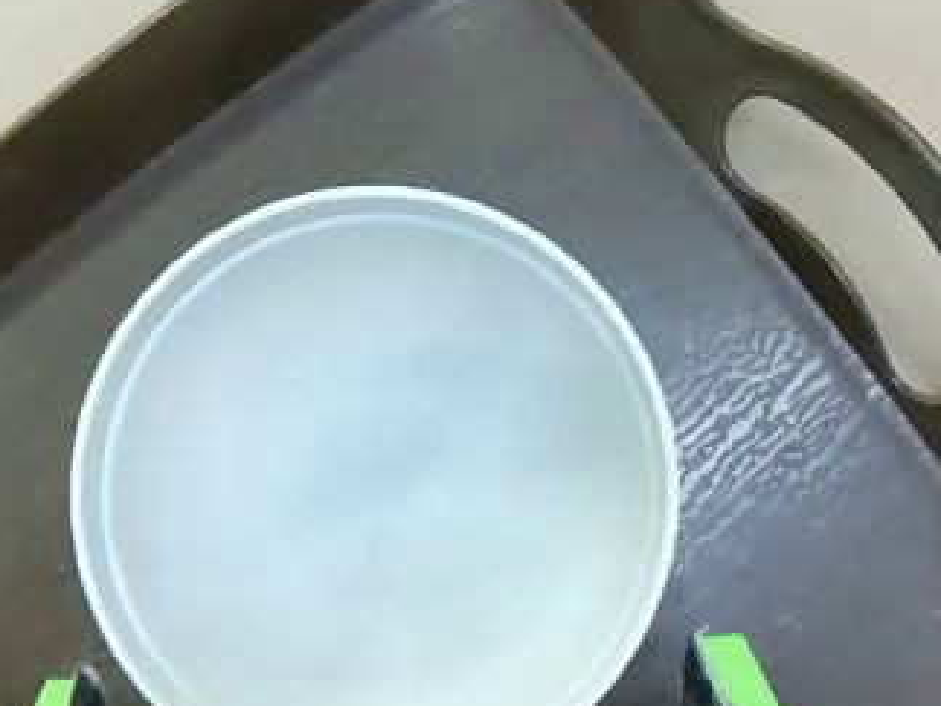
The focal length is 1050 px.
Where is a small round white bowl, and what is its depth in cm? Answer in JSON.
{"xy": [373, 489], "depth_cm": 23.4}
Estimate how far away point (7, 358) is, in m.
0.26
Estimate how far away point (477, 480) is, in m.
0.23
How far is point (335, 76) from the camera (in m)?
0.26
